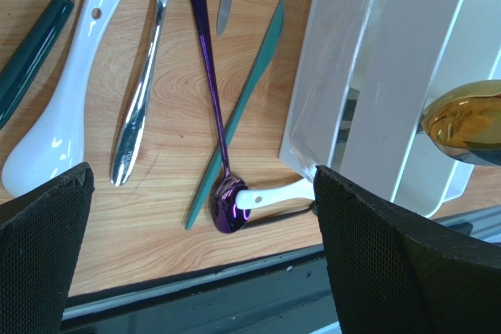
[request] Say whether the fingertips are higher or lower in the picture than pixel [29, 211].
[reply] higher
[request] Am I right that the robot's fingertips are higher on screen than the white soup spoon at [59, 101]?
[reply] no
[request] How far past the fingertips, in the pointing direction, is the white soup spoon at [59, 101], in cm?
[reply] 7.0
